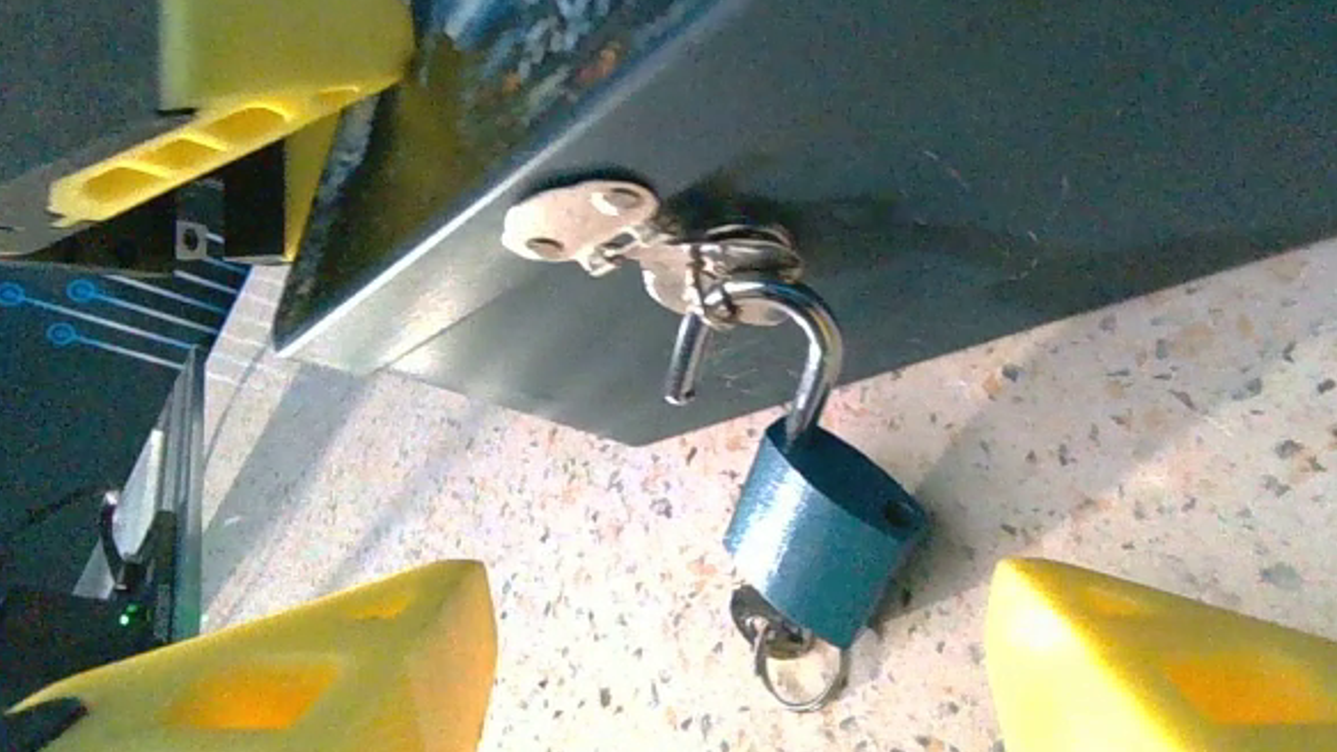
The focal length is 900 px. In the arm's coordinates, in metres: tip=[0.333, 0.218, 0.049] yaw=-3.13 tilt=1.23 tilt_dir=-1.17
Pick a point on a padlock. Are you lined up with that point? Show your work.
Padlock: pixel (826, 523)
Going straight down, the gripper lands at: (972, 657)
Offset right in the image ≈ -0.007 m
Offset up in the image ≈ 0.015 m
Image right, in the arm's axes = (cos(yaw), sin(yaw)) = (cos(-3.13), sin(-3.13)) = (-1.000, -0.012)
Image up, in the arm's axes = (-sin(yaw), cos(yaw)) = (0.012, -1.000)
Move = offset right × image right + offset up × image up = -0.007 × (-1.000, -0.012) + 0.015 × (0.012, -1.000) = (0.007, -0.015) m
Goal = tip + move = (0.333, 0.218) + (0.007, -0.015) = (0.340, 0.203) m
Length of the move = √(0.007² + (-0.015)²) = 0.017 m
Lined up (within 0.02 m)? 0.017 < 0.02, so yes
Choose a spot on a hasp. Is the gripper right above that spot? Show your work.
Hasp: pixel (590, 223)
Going straight down, the gripper lands at: (972, 657)
Offset right in the image ≈ -0.001 m
Offset up in the image ≈ 0.038 m
Image right, in the arm's axes = (cos(yaw), sin(yaw)) = (cos(-3.13), sin(-3.13)) = (-1.000, -0.012)
Image up, in the arm's axes = (-sin(yaw), cos(yaw)) = (0.012, -1.000)
Move = offset right × image right + offset up × image up = -0.001 × (-1.000, -0.012) + 0.038 × (0.012, -1.000) = (0.001, -0.038) m
Goal = tip + move = (0.333, 0.218) + (0.001, -0.038) = (0.334, 0.180) m
Length of the move = √(0.001² + (-0.038)²) = 0.038 m
Lined up (within 0.02 m)? 0.038 ≥ 0.02, so no
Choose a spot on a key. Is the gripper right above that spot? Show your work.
Key: pixel (787, 656)
Going straight down, the gripper lands at: (972, 657)
Offset right in the image ≈ -0.033 m
Offset up in the image ≈ 0.004 m
Image right, in the arm's axes = (cos(yaw), sin(yaw)) = (cos(-3.13), sin(-3.13)) = (-1.000, -0.012)
Image up, in the arm's axes = (-sin(yaw), cos(yaw)) = (0.012, -1.000)
Move = offset right × image right + offset up × image up = -0.033 × (-1.000, -0.012) + 0.004 × (0.012, -1.000) = (0.033, -0.004) m
Goal = tip + move = (0.333, 0.218) + (0.033, -0.004) = (0.366, 0.214) m
Length of the move = √(0.033² + (-0.004)²) = 0.033 m
Lined up (within 0.02 m)? 0.033 ≥ 0.02, so no
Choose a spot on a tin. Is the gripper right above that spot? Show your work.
Tin: pixel (1090, 56)
Going straight down, the gripper lands at: (972, 657)
Offset right in the image ≈ 0.052 m
Offset up in the image ≈ 0.034 m
Image right, in the arm's axes = (cos(yaw), sin(yaw)) = (cos(-3.13), sin(-3.13)) = (-1.000, -0.012)
Image up, in the arm's axes = (-sin(yaw), cos(yaw)) = (0.012, -1.000)
Move = offset right × image right + offset up × image up = 0.052 × (-1.000, -0.012) + 0.034 × (0.012, -1.000) = (-0.052, -0.035) m
Goal = tip + move = (0.333, 0.218) + (-0.052, -0.035) = (0.281, 0.183) m
Length of the move = √((-0.052)² + (-0.035)²) = 0.063 m
Lined up (within 0.02 m)? 0.063 ≥ 0.02, so no
